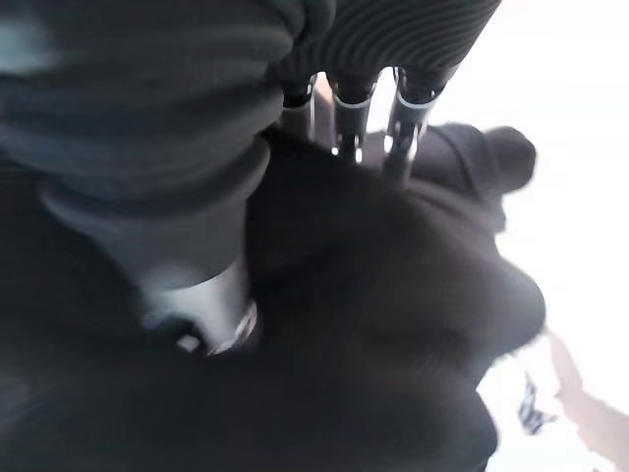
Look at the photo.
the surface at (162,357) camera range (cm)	7.5
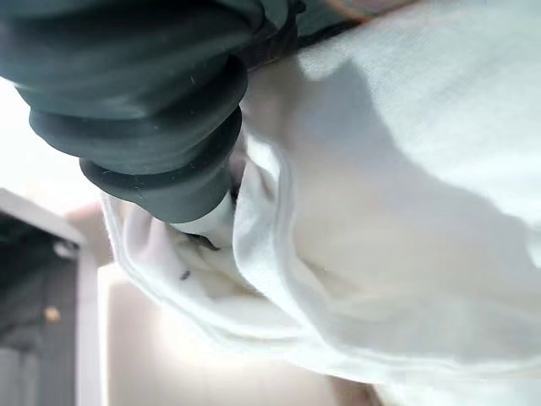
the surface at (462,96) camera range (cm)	7.7
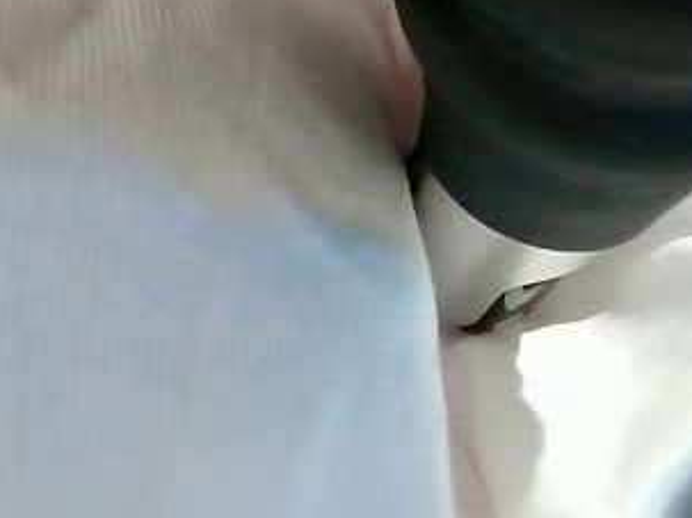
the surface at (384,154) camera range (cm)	7.5
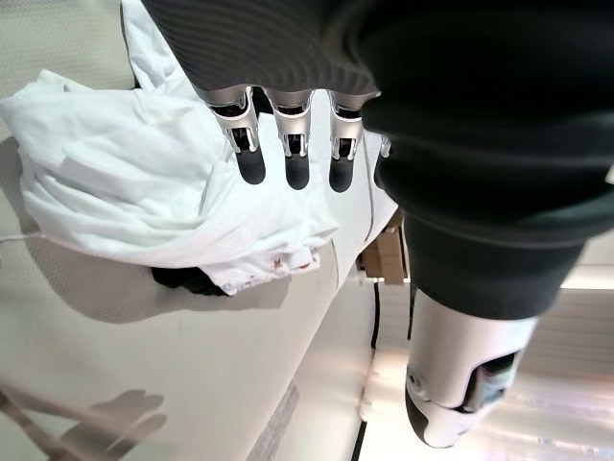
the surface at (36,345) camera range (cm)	28.4
